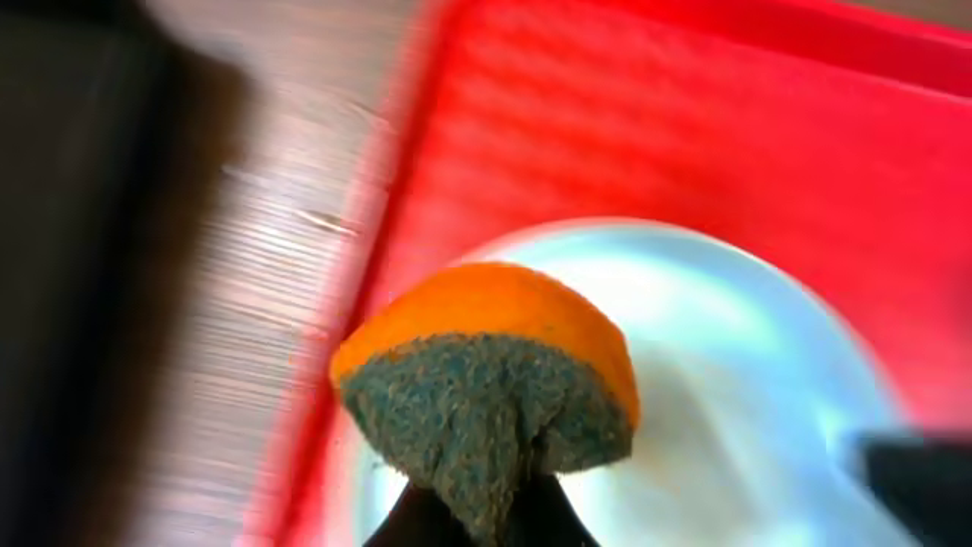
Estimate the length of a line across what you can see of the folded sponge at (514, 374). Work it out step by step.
Real span: about 4.5 cm
Edges: (389, 464), (602, 313)
Span in the image = sqrt((602 - 389)^2 + (464 - 313)^2) = 261 px
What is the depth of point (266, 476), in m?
0.185
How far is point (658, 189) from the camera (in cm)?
18.8
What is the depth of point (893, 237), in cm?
18.1
